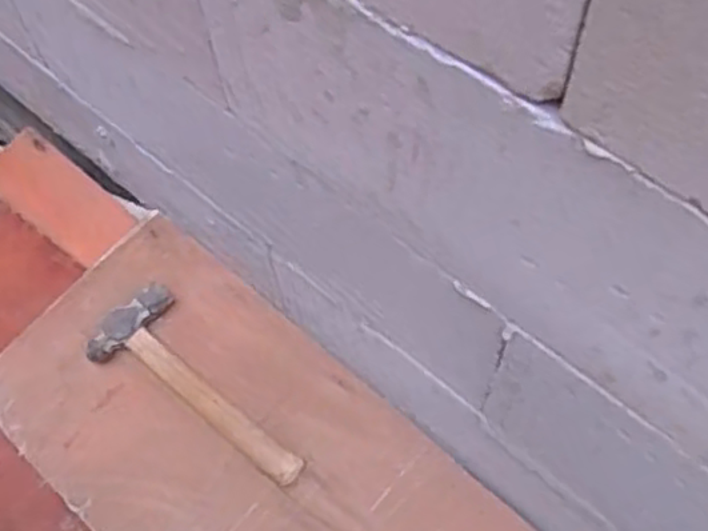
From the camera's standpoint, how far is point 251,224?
2.679 ft

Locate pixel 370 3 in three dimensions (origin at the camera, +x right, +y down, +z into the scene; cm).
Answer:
(0.8, -12.5, 38.9)

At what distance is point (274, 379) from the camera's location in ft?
3.087

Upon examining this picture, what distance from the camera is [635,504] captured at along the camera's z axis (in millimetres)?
615

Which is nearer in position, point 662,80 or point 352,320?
point 662,80

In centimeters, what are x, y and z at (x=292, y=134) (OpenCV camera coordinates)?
(-4.4, -9.4, 58.4)

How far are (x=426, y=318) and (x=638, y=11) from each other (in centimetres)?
47.9

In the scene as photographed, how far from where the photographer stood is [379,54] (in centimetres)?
41.7

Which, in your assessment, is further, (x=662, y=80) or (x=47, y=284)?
(x=47, y=284)

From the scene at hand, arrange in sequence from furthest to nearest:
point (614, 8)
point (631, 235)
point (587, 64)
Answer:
point (631, 235)
point (587, 64)
point (614, 8)

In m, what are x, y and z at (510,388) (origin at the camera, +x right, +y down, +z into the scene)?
(0.120, 0.095, 0.626)

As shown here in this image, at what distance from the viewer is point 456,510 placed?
85.4 centimetres

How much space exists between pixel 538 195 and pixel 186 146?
0.467 metres

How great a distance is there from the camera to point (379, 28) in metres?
0.396

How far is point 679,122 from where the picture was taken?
301 millimetres

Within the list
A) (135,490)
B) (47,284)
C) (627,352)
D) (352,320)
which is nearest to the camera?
(627,352)

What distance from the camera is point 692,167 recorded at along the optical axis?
0.313 meters

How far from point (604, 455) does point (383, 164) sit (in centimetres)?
27.2

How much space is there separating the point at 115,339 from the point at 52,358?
0.322 ft

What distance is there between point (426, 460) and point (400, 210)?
0.426 metres

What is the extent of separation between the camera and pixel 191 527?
88.0 cm

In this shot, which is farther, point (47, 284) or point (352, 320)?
point (47, 284)

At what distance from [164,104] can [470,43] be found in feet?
1.502
